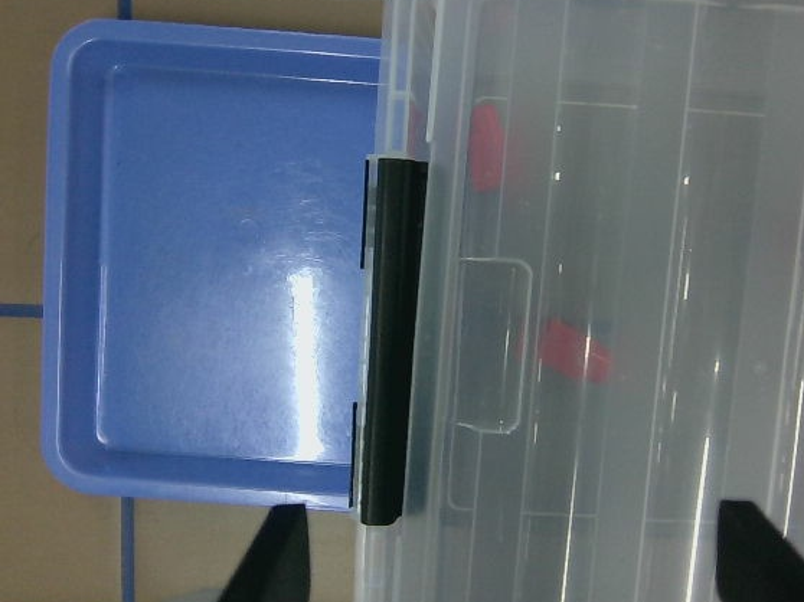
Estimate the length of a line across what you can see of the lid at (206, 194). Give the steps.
True size ≈ 33.3 cm
Edges: (188, 499), (217, 27)
Apparent size = √((217 - 188)² + (499 - 27)²) = 473 px
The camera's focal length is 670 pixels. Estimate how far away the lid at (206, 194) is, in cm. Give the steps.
Distance = focal length × true size / apparent size = 670 × 33.3 / 473 = 47.2 cm
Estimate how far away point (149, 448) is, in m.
0.499
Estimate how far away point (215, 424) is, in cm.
49.8
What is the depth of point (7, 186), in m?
0.488
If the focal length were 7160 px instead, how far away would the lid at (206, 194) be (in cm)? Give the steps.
Distance = focal length × true size / apparent size = 7160 × 33.3 / 473 = 504.1 cm
